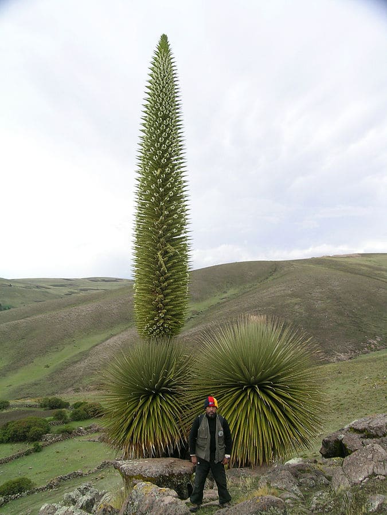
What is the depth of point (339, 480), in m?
4.820
